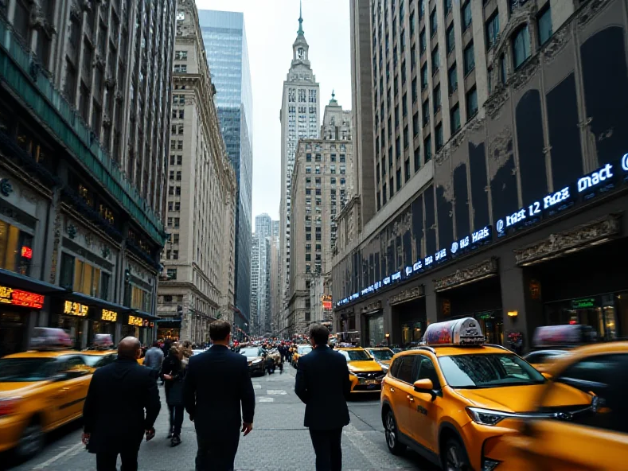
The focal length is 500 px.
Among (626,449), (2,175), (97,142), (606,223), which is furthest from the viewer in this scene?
(97,142)

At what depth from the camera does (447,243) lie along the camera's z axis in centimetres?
2939

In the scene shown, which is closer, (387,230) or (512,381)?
(512,381)

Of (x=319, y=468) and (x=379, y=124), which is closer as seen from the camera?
(x=319, y=468)

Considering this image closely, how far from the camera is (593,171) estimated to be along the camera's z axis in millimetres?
16600

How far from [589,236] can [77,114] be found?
25.2 meters

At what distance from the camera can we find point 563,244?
59.5 feet

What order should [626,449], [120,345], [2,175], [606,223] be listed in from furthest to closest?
[2,175] → [606,223] → [120,345] → [626,449]

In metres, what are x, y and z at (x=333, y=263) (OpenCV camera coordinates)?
(2.90, 4.12, 72.13)

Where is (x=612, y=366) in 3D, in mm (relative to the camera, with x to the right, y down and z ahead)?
(2052, 900, 3411)

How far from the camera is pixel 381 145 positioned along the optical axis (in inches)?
1958

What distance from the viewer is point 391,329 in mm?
41796

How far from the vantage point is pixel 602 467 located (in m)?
3.03

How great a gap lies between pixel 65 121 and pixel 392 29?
32500 mm

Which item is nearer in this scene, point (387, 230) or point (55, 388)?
point (55, 388)

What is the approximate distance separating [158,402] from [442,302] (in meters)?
27.9

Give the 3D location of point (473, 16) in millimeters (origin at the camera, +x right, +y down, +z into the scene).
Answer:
(9187, -12650, 28616)

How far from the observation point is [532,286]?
828 inches

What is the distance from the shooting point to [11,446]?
7.58 meters

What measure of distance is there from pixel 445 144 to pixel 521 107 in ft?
28.4

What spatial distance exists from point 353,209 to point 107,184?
1271 inches

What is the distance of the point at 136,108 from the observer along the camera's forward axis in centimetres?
4209

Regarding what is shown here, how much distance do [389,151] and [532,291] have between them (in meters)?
27.5
